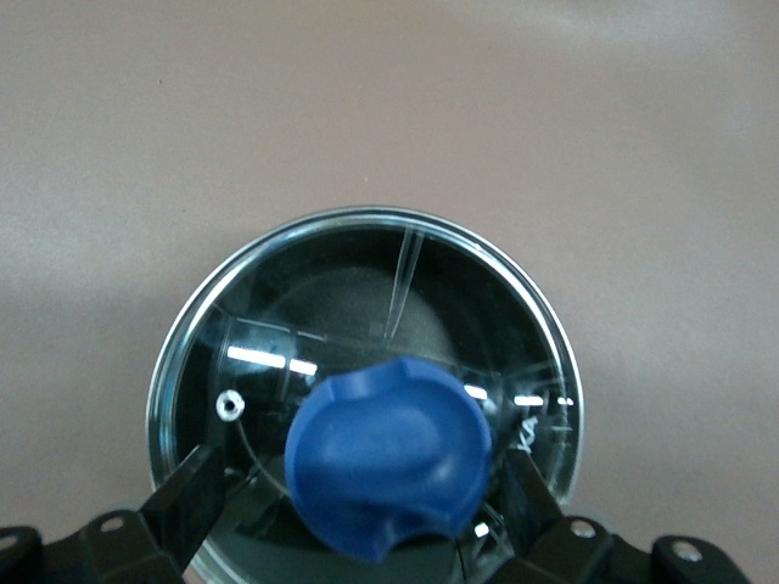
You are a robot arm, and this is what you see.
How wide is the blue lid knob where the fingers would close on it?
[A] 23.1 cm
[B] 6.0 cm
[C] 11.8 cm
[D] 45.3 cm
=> [B]
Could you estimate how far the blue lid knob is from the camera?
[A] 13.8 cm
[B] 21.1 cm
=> [A]
